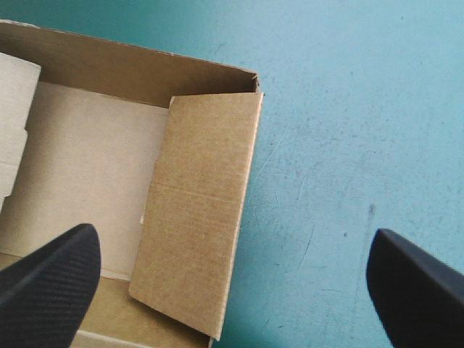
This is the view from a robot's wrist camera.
1. Give me the side offset to the box at pixel (142, 133), measured from the fingertips. Answer in inches. Just the number. Count right as positive.
-3.7
2. What's the distance to the box at pixel (142, 133) from the camera position? Answer in inches. Just the number.
14.8
